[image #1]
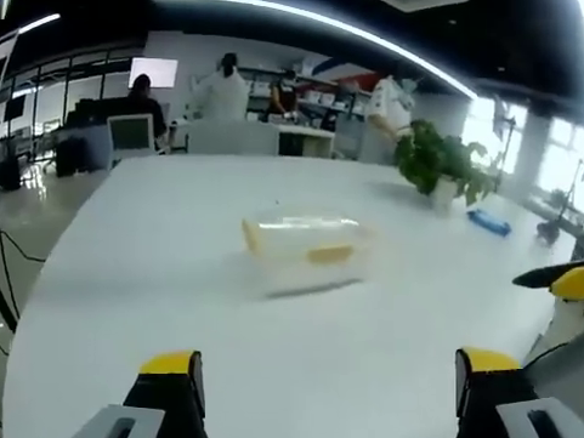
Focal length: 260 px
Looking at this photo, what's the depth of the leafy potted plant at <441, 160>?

70.6 cm

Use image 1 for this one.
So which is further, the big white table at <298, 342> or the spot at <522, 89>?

the spot at <522, 89>

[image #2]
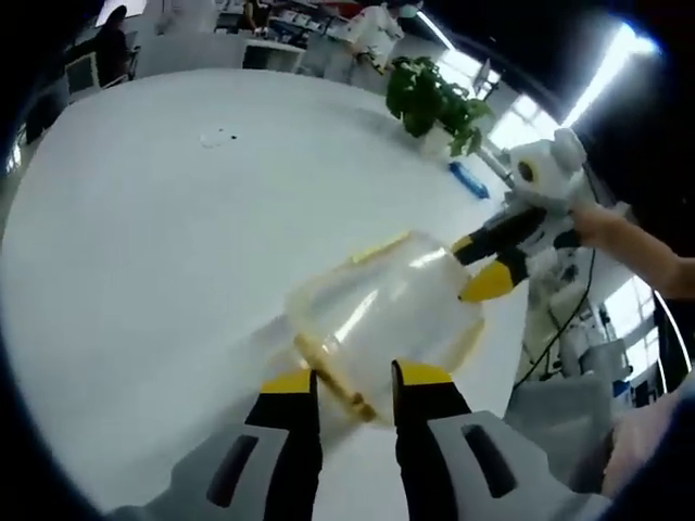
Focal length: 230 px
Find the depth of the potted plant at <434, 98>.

48.5 cm

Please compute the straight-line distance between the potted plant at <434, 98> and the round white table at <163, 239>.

66.6 cm

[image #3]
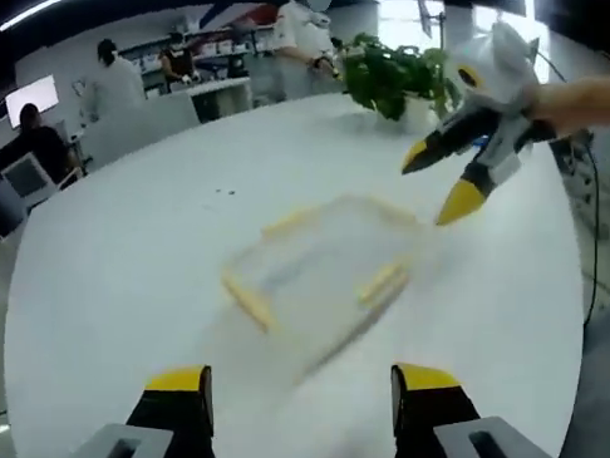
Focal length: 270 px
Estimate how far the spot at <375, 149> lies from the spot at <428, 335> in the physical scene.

47.9 cm

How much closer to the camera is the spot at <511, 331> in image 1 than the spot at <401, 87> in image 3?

34.5 cm

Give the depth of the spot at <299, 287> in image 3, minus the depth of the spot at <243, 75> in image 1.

-420.0 cm

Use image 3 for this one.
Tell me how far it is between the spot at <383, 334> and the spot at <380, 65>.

65.8 cm

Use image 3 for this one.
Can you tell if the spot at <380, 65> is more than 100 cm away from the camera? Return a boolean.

false

